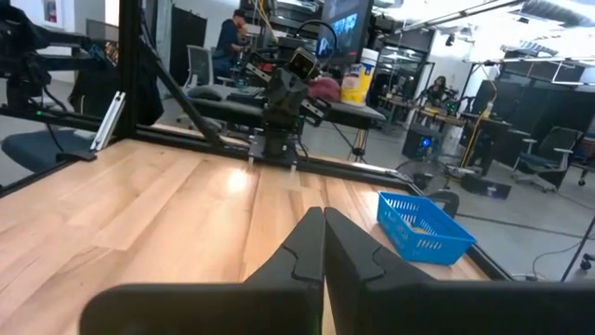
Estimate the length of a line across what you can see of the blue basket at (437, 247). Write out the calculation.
Actual size: about 15.9 cm
Opposite edges: (379, 197), (454, 261)
Apparent size = sqrt((454 - 379)^2 + (261 - 197)^2) = 99 px
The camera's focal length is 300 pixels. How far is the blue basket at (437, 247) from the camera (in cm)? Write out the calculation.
Depth = focal length * actual size / apparent size = 300 * 15.9 / 99 = 48.2 cm
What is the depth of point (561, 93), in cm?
477.7
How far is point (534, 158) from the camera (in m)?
5.124
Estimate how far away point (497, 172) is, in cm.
505.7
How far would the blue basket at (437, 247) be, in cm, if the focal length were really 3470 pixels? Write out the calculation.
Depth = focal length * actual size / apparent size = 3470 * 15.9 / 99 = 557.3 cm
